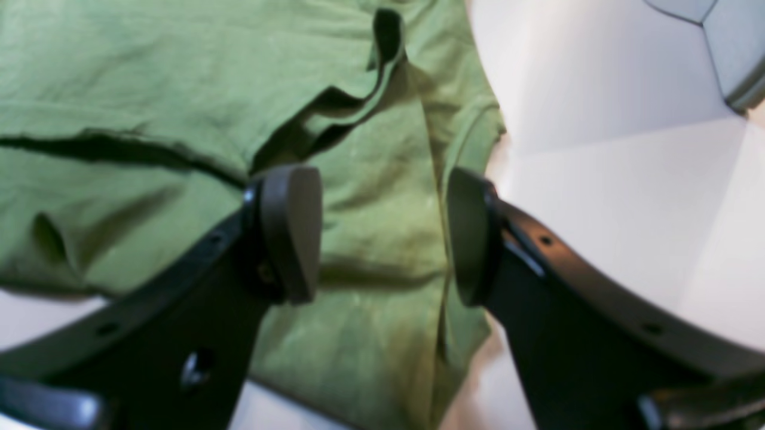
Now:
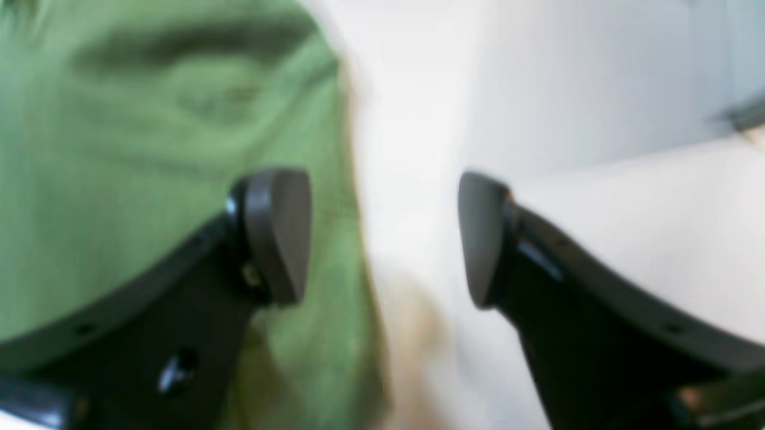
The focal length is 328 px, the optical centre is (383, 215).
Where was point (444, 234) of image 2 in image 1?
[521, 178]
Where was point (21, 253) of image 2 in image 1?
[194, 187]
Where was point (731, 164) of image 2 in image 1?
[745, 134]
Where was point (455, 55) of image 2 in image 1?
[509, 68]
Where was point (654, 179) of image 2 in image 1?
[684, 143]
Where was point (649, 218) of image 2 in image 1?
[689, 169]
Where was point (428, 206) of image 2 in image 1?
[505, 159]
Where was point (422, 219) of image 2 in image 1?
[501, 168]
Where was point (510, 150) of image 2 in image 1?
[562, 124]
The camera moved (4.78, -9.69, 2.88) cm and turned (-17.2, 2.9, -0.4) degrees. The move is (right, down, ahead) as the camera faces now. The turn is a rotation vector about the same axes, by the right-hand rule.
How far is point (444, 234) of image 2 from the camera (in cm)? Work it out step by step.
In image 1: (521, 178)
Lens distortion: small
Without the rotation = (521, 178) rotated by (17.2, -2.9, 0.4) degrees = (513, 74)
Shift in y = 74 − 234 = -160 px
Pixels from centre = 74 − 215 = -141 px
Depth = (focal length × move down − pixels from centre × move ahead) / shift = (328 × (-9.69) − (-141) × 2.88) / (-160) = (-3178.32 − (-406.08)) / (-160) = -2772.24 / (-160) = 17.3 cm
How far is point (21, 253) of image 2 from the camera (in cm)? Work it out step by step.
In image 1: (194, 187)
Lens distortion: too large to triangulate
Estimated depth ≈ 15.8 cm
